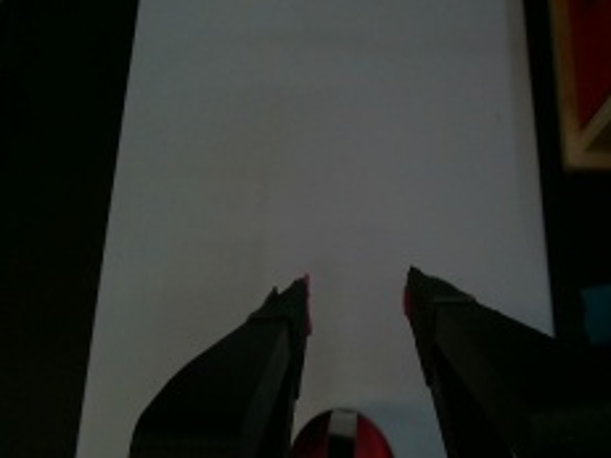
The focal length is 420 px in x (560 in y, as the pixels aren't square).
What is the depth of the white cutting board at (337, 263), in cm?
24.1
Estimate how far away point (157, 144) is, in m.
0.258
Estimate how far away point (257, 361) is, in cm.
9.1
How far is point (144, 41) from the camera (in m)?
0.275
